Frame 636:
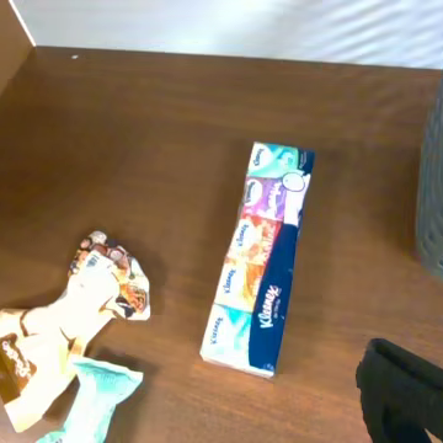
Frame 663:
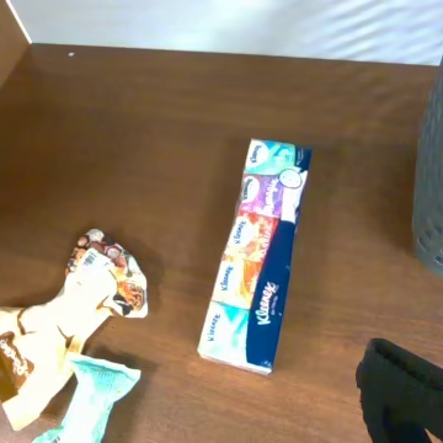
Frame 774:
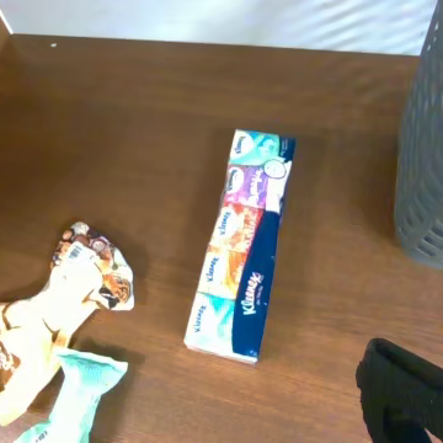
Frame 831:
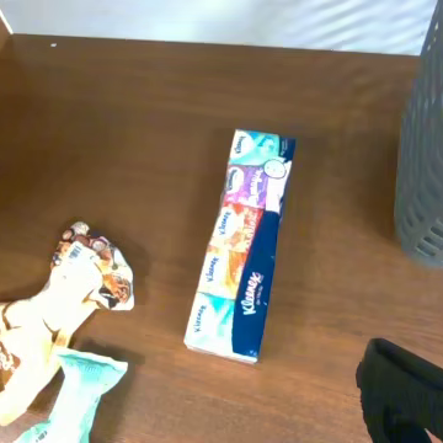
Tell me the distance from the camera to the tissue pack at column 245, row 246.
0.429 m
